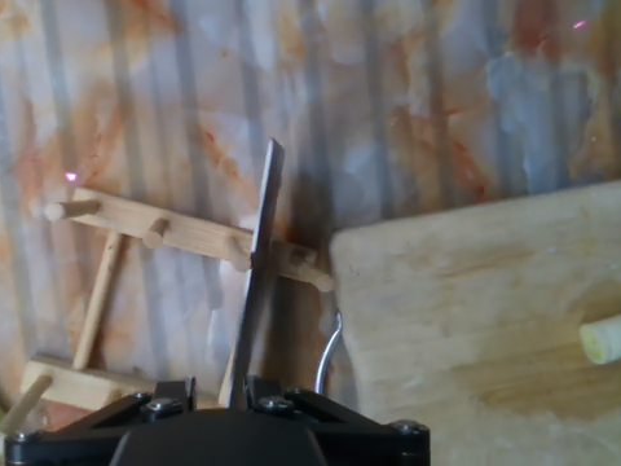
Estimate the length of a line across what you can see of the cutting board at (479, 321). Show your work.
Actual size ≈ 15.9 cm
Opposite edges: (344, 321), (590, 321)
Apparent size = 590 - 344 = 246 px
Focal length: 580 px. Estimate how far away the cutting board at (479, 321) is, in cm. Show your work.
Distance from the camera = focal length × actual size / apparent size = 580 × 15.9 / 246 = 37.5 cm
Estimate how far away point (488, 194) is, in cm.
38.5
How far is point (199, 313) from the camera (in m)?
0.379
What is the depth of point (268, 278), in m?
0.379
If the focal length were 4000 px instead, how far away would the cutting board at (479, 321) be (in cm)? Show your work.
Distance from the camera = focal length × actual size / apparent size = 4000 × 15.9 / 246 = 258.5 cm
